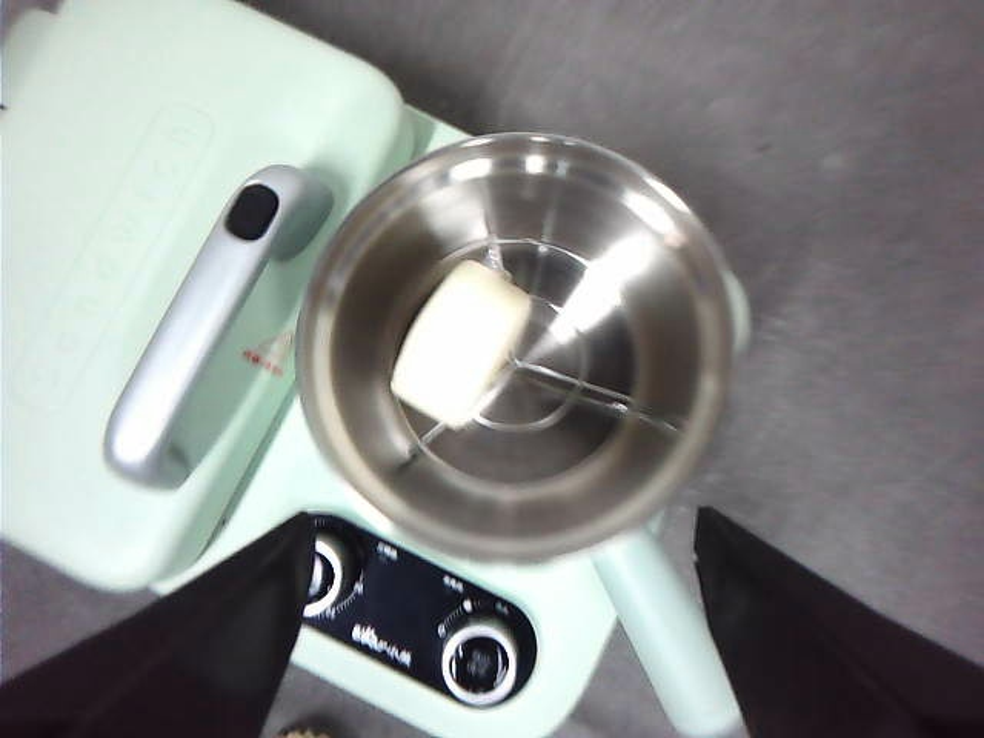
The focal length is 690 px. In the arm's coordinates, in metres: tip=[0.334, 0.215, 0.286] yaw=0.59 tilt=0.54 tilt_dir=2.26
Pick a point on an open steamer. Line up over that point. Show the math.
Open steamer: pixel (515, 339)
Going straight down, the gripper lands at: (526, 507)
Gap right in the picture ≈ -0.004 m
Gap up in the picture ≈ 0.064 m
Picture right, in the arm's axes = (cos(yaw), sin(yaw)) = (cos(0.59), sin(0.59)) = (0.831, 0.556)
Picture up, in the arm's axes = (-sin(yaw), cos(yaw)) = (-0.556, 0.831)
Move = gap right × picture right + gap up × picture up = -0.004 × (0.831, 0.556) + 0.064 × (-0.556, 0.831) = (-0.039, 0.051) m
Target = tip + move = (0.334, 0.215) + (-0.039, 0.051) = (0.295, 0.266) m
Distance to move = √((-0.039)² + 0.051²) = 0.064 m
Lined up before the move (within 0.02 m)? 0.064 ≥ 0.02, so no
